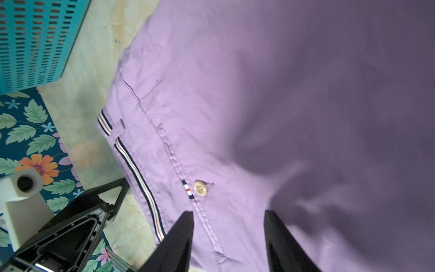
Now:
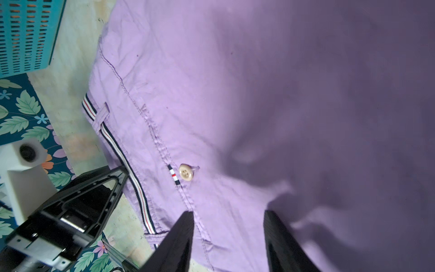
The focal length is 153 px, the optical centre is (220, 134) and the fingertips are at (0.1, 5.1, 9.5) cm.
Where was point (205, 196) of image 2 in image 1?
[218, 211]
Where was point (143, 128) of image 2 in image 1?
[158, 145]
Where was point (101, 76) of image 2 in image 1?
[118, 96]
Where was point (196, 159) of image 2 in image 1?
[211, 176]
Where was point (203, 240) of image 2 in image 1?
[216, 252]
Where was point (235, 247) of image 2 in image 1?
[248, 261]
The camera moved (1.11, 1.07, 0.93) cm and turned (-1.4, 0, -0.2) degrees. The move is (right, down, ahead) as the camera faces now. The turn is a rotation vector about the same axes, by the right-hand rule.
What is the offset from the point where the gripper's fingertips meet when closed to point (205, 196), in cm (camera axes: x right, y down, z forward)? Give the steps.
In image 1: (218, 211)
Lens distortion: small
With the camera's turn undone = (218, 211) rotated by (1.4, 0, 0.2) degrees = (218, 206)
Parallax in x = 218 - 205 = 13 px
Pixels from centre = 218 - 220 = -2 px
Depth = (focal length * move right - pixels from centre * move ahead) / parallax = (153 * 1.11 - (-2) * 0.93) / 13 = (169.83 - (-1.86)) / 13 = 171.69 / 13 = 13.2 cm
Right of the camera: about -1.3 cm
Down from the camera: about 5.0 cm
Offset = (right, down, depth) - fingertips = (-1.3, 5.0, 13.2) - (0.1, 5.1, 9.5) = (-1.4, -0.1, 3.7) cm
Between the fingers? no
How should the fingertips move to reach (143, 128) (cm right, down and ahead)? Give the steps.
In image 1: (158, 145)
Lens distortion: small
With the camera's turn undone = (158, 145) rotated by (1.4, 0, 0.2) degrees = (158, 141)
Parallax in x = 158 - 143 = 15 px
Pixels from centre = 158 - 220 = -62 px
Depth = (focal length * move right - pixels from centre * move ahead) / parallax = (153 * 1.11 - (-62) * 0.93) / 15 = (169.83 - (-57.66)) / 15 = 227.49 / 15 = 15.2 cm
Right of the camera = (x - centre x) * depth / focal length = (143 - 220) * 15.2 / 153 = -7.6 cm
Down from the camera = (y - centre y) * depth / focal length = (128 - 134) * 15.2 / 153 = -0.6 cm
Offset = (right, down, depth) - fingertips = (-7.6, -0.6, 15.2) - (0.1, 5.1, 9.5) = (-7.7, -5.7, 5.7) cm
Between the fingers? no
